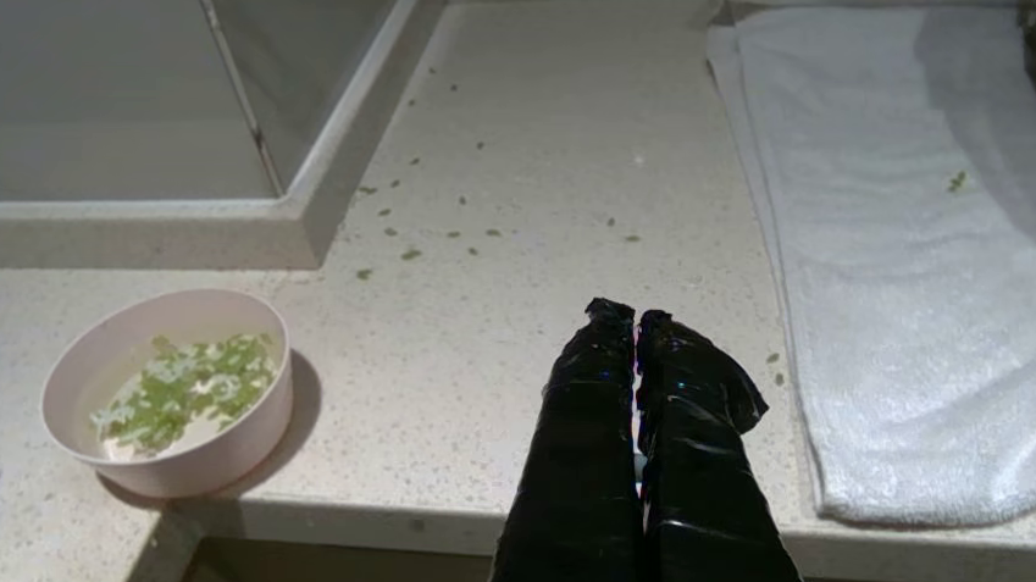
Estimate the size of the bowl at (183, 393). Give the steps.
True size: about 12.1 cm
Edges: (41, 397), (290, 390)
Size in the image = sqrt((290 - 41)^2 + (397 - 390)^2) = 249 px
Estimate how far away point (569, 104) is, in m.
0.623
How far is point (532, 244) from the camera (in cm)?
50.8
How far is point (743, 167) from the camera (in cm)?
54.3
